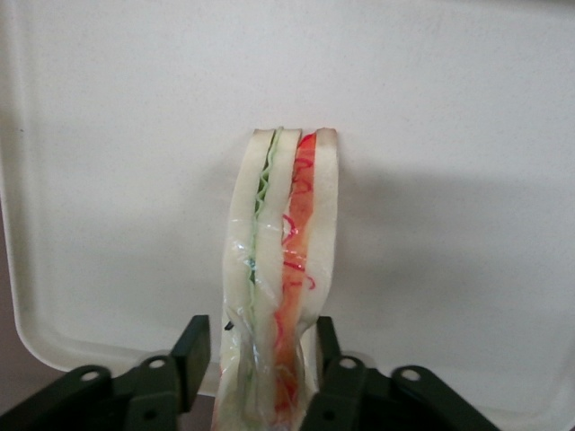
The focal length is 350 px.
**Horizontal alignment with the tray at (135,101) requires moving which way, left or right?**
left

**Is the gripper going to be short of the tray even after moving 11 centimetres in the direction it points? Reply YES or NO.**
NO

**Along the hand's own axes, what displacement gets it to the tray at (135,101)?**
left by 7.4 centimetres, up by 11.3 centimetres, forward by 5.0 centimetres

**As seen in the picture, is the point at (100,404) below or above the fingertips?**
below

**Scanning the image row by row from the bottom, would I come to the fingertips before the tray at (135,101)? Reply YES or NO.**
YES

